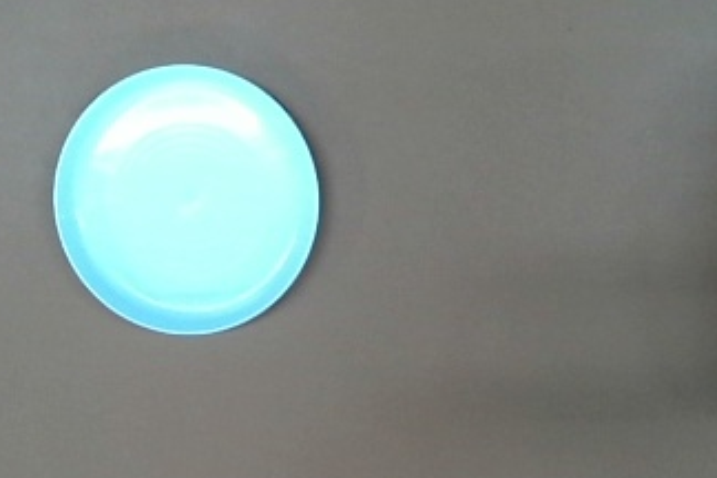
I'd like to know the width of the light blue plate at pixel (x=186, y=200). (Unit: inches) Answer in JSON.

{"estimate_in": 7.2}

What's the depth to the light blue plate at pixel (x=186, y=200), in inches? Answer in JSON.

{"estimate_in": 23.7}

